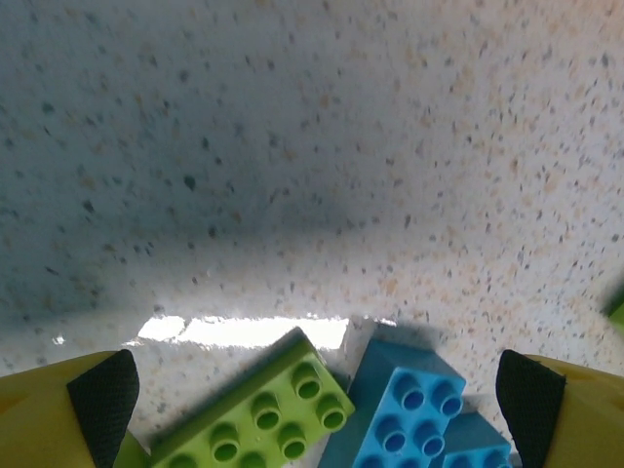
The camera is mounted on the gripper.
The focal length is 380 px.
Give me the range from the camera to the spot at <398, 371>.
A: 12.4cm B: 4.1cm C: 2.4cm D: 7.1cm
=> A
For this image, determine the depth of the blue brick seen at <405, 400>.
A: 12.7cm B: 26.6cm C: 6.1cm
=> A
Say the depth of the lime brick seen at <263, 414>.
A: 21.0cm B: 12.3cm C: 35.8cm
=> B
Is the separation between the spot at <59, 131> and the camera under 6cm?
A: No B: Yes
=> A
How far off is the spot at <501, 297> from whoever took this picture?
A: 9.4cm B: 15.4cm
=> B
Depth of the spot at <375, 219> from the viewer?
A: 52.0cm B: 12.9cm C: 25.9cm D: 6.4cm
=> B
